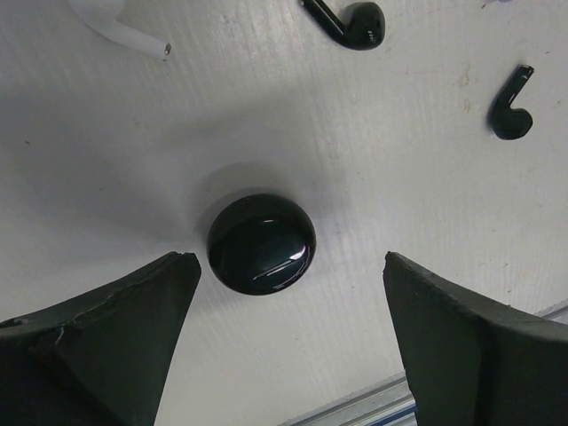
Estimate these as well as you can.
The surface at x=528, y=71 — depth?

6.1 inches

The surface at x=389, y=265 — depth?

5.5 inches

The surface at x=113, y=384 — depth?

3.4 inches

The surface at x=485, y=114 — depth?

6.5 inches

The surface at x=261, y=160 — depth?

5.9 inches

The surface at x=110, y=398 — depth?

3.4 inches

